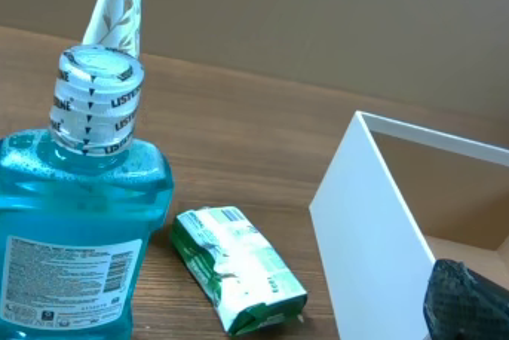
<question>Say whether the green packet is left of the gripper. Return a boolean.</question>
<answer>False</answer>
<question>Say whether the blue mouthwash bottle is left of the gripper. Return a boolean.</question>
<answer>True</answer>
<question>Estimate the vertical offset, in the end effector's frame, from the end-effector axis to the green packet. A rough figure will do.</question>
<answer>Down 15 centimetres.</answer>
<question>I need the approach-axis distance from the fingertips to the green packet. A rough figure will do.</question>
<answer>14 centimetres.</answer>
